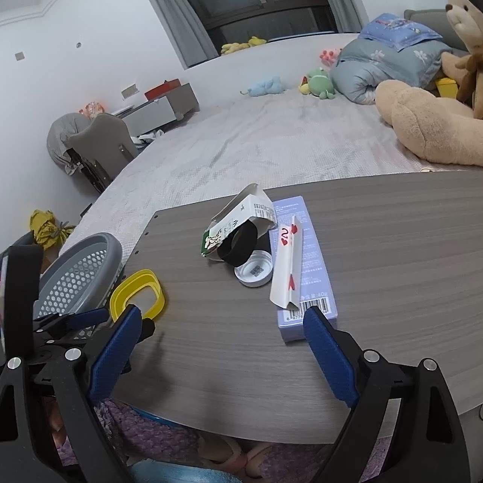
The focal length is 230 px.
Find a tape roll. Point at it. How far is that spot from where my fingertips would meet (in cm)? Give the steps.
Where the fingertips would meet: pixel (225, 309), depth ≈ 12.9 cm
Tape roll: pixel (236, 249), depth ≈ 21.2 cm
Ahead = object depth − fingertip depth = 21.2 − 12.9 = 8.3 cm
Right of the fingertips ≈ 1.1 cm
Down from the fingertips ≈ -3.3 cm
Straight-line distance = √(ahead² + right² + down²) = √(8.3² + 1.1² + (-3.3)²) = 9.0 cm
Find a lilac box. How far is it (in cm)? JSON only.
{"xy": [315, 286], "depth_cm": 16.4}
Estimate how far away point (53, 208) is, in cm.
140.3
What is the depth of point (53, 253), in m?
1.320
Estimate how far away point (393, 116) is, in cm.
39.5
